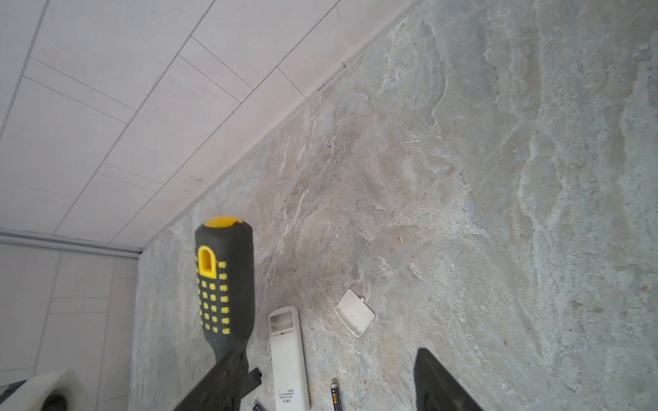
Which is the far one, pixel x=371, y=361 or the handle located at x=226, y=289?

pixel x=371, y=361

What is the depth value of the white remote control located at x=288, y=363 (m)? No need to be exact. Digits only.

0.34

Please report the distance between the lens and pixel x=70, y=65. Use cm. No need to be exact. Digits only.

37

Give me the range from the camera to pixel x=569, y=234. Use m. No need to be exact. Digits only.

0.24

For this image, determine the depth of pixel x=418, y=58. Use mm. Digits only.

381

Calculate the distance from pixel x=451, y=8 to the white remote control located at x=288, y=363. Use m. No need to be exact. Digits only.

0.52

